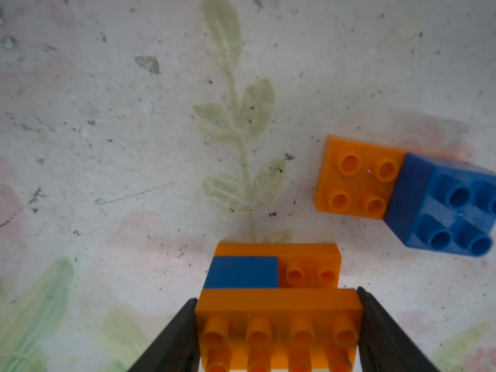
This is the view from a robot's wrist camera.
Which direction, left or right, is a sideways-moving arm going if it passes over the blue brick at (x=449, y=199) before the orange brick at (x=360, y=166)?
(1) left (2) right
1
Starting your eye at the blue brick at (x=449, y=199) in the image and moving it to the orange brick at (x=360, y=166), does your gaze move left or right?
(1) left (2) right
1
